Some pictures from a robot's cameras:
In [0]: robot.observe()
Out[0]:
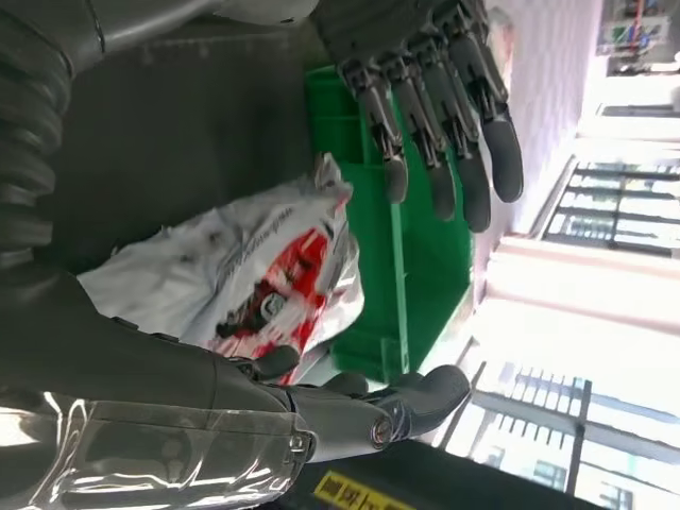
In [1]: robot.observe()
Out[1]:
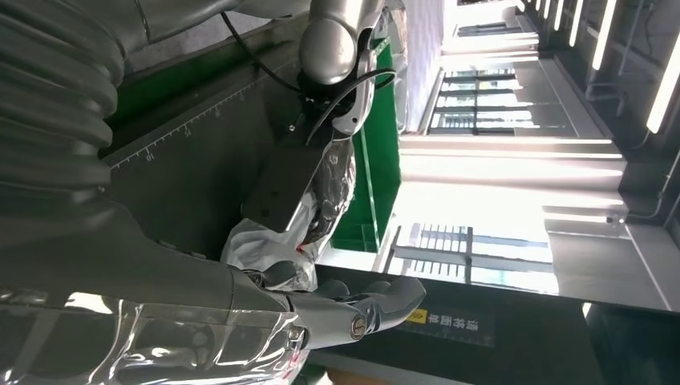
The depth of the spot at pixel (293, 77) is 521 millimeters.
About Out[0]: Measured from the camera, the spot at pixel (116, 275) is 305 millimeters away.
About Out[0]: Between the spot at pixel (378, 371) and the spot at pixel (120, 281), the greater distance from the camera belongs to the spot at pixel (378, 371).
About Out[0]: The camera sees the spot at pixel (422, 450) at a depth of 351 millimeters.
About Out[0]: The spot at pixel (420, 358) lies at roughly 664 millimeters from the camera.
